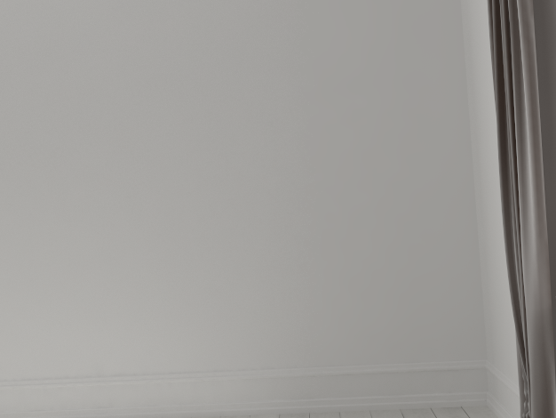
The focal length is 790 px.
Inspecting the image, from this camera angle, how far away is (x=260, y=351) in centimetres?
389

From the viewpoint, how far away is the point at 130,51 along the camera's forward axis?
12.8 feet

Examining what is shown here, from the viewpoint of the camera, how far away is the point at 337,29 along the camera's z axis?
3.87 m

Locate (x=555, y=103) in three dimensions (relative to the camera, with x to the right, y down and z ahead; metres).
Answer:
(0.89, -0.34, 2.55)

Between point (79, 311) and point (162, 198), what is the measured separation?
0.70 meters

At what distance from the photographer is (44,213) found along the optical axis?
12.9 ft

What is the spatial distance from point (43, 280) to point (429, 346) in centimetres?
193

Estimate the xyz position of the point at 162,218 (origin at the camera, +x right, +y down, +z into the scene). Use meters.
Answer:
(-0.58, 0.05, 3.90)

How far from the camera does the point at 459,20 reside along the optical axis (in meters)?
3.85

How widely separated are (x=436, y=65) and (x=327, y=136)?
633 millimetres

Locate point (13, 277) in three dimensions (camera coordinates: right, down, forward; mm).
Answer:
(-1331, 347, 3930)

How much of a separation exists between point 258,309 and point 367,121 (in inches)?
41.8

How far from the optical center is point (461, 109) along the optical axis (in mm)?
3849

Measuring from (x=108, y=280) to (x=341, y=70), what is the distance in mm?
1554

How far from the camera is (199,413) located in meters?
3.88

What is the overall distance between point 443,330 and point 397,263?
384 millimetres

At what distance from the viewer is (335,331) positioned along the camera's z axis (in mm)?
3873

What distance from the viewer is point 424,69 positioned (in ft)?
12.7
